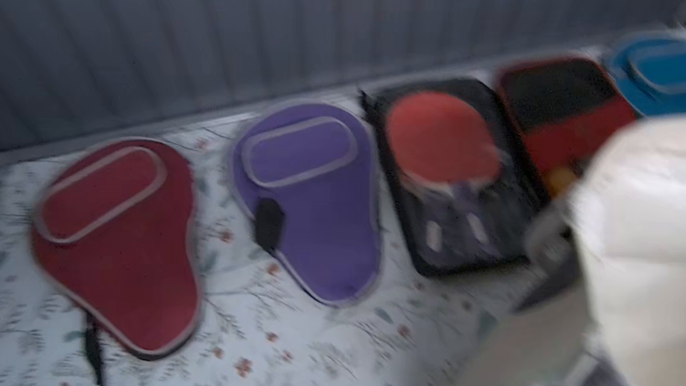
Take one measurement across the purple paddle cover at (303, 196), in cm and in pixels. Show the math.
Actual size ≈ 25.2 cm
Opposite edges: (299, 103), (309, 292)
Size in pixels = √((309 - 299)² + (292 - 103)²) = 189 px
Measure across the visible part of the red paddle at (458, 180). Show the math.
Actual size ≈ 23.9 cm
Opposite edges: (418, 92), (493, 255)
Size in pixels = √((493 - 418)² + (255 - 92)²) = 179 px
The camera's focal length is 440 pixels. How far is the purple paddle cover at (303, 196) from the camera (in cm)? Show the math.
Depth = focal length · actual size / size in pixels = 440 · 25.2 / 189 = 58.7 cm
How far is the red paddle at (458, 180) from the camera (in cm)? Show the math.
Depth = focal length · actual size / size in pixels = 440 · 23.9 / 179 = 58.7 cm
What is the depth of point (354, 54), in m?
0.671
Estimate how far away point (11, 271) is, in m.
0.523
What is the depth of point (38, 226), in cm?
50.5
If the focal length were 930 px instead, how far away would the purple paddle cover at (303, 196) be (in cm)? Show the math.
Depth = focal length · actual size / size in pixels = 930 · 25.2 / 189 = 124.0 cm
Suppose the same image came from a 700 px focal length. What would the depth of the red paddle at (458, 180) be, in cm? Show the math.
Depth = focal length · actual size / size in pixels = 700 · 23.9 / 179 = 93.5 cm
